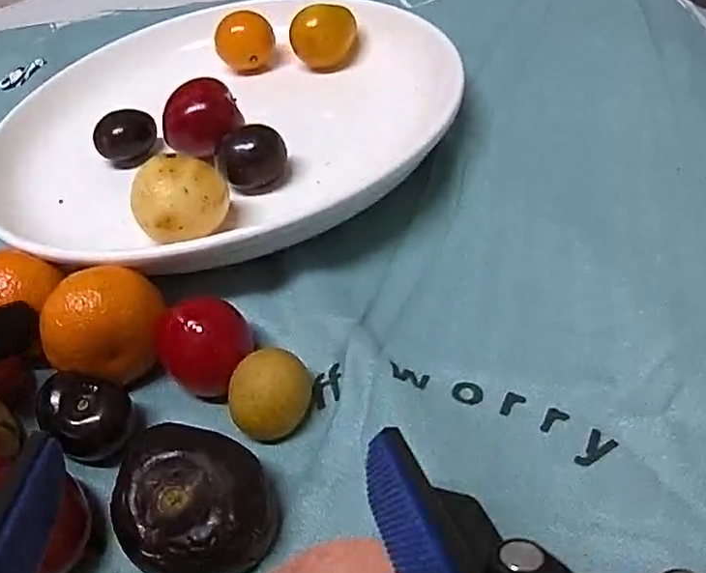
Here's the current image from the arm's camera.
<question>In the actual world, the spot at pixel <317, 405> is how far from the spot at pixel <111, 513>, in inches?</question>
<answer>about 3in</answer>
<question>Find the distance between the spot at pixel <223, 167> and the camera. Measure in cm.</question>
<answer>about 25cm</answer>
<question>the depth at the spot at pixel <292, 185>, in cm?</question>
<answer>about 26cm</answer>
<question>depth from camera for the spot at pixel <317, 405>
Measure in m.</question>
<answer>about 0.18m</answer>
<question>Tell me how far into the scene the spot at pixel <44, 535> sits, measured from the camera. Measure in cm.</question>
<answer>about 9cm</answer>
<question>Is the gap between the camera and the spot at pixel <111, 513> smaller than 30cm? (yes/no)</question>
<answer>yes</answer>
